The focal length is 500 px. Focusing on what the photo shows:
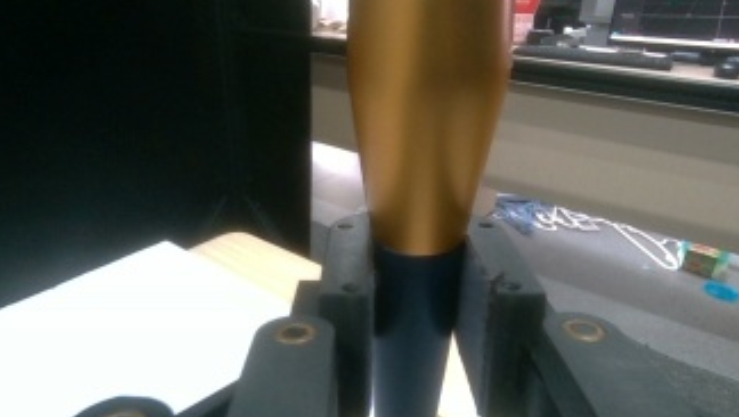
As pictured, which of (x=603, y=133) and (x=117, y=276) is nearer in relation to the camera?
(x=117, y=276)

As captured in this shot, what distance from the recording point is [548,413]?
68mm

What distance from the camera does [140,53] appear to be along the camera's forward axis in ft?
3.81

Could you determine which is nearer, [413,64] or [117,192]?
[413,64]

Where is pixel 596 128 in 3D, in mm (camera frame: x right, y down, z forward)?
(621, -219, 1364)

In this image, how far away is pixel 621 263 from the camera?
6.097ft

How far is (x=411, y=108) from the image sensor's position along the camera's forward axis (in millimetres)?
69

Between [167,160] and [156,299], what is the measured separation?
90.9 cm

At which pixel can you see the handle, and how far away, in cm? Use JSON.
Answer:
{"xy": [432, 96], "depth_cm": 6.9}

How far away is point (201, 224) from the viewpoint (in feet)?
4.68

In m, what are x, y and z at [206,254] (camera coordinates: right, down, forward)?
(-0.187, 0.052, 0.566)

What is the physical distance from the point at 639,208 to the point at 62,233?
1450 mm

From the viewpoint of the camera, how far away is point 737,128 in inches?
46.39

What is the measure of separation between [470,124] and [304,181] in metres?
1.33

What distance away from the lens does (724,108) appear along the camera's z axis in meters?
0.79

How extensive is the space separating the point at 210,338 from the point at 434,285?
0.36 meters

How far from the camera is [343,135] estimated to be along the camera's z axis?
1867 millimetres

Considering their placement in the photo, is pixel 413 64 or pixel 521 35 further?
pixel 521 35
